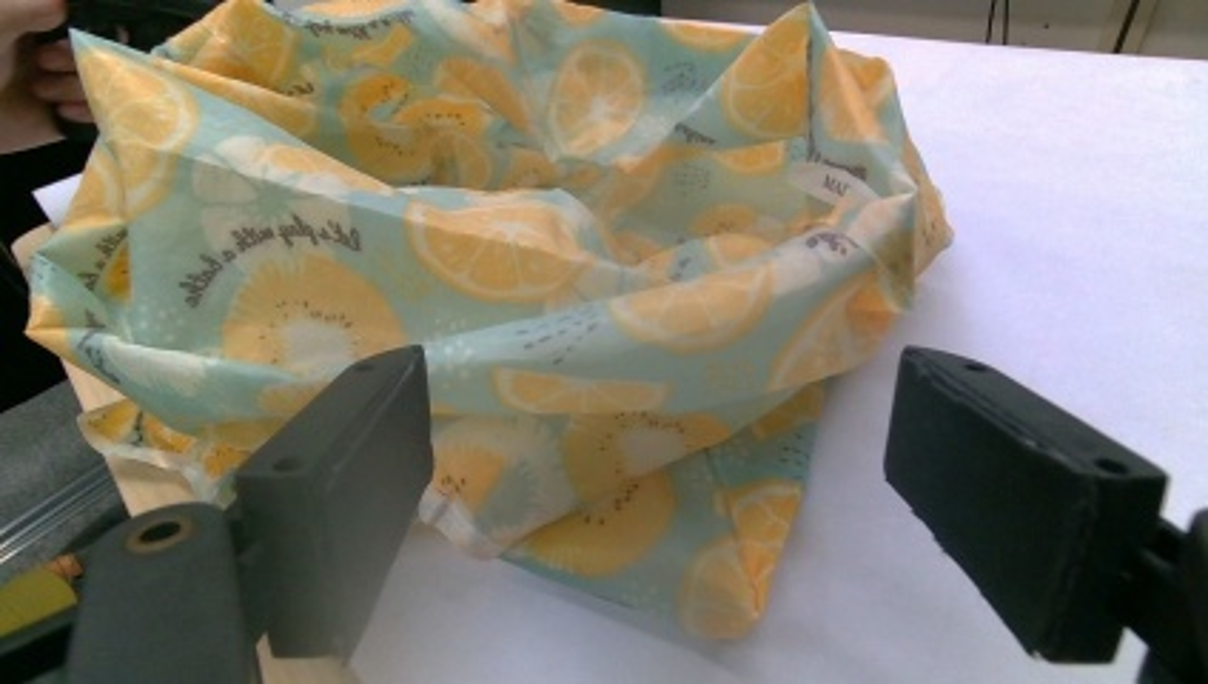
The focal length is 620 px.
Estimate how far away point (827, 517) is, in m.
0.18
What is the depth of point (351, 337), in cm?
16.9
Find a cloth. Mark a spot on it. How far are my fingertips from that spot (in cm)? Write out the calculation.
Where the fingertips would meet: at (652, 377), depth ≈ 11.2 cm
Cloth: at (542, 286), depth ≈ 16.1 cm
Ahead = object depth - fingertip depth = 16.1 - 11.2 = 4.9 cm
Right of the fingertips ≈ -2.4 cm
Down from the fingertips ≈ -2.1 cm
Total distance = √(ahead² + right² + down²) = √(4.9² + (-2.4)² + (-2.1)²) = 5.8 cm
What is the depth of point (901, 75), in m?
0.40
